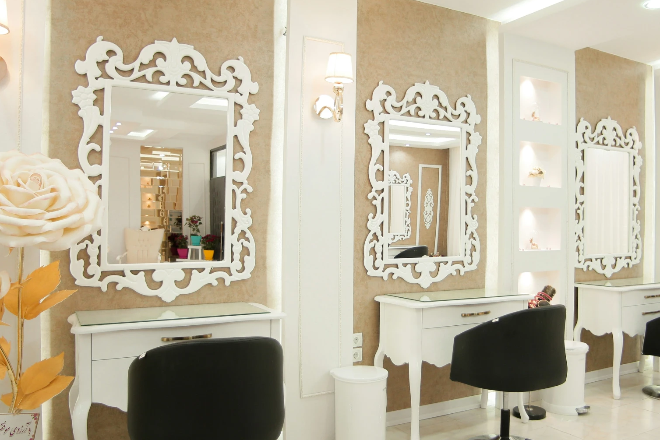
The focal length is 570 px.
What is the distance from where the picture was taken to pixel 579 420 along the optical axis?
3438mm

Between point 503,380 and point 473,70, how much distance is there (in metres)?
2.15

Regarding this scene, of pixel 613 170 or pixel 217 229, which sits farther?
pixel 613 170

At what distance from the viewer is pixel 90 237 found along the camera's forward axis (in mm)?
2833

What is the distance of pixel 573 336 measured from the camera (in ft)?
13.8

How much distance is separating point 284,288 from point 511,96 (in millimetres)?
2091

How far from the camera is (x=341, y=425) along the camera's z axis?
3001 mm

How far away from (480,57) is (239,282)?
2257mm

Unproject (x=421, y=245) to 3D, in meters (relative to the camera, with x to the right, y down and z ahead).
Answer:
(0.59, 0.17, 3.65)

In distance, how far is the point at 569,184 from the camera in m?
4.18

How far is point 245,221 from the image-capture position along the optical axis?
3.14m

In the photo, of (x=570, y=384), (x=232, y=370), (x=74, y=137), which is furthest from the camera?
(x=570, y=384)

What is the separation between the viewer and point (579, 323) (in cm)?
420

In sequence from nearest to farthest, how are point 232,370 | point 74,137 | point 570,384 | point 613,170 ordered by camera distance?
point 232,370 < point 74,137 < point 570,384 < point 613,170

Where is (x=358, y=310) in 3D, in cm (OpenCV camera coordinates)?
(17, 54, 342)

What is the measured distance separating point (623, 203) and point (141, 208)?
12.3 feet

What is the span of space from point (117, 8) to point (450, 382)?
2.90m

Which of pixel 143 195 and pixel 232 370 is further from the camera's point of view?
pixel 143 195

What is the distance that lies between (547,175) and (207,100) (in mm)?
2519

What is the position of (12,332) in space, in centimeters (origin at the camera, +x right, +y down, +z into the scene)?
(-136, 49, 261)

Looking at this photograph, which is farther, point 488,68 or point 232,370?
point 488,68

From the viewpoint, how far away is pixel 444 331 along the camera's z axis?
315 centimetres

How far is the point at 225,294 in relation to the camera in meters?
3.11
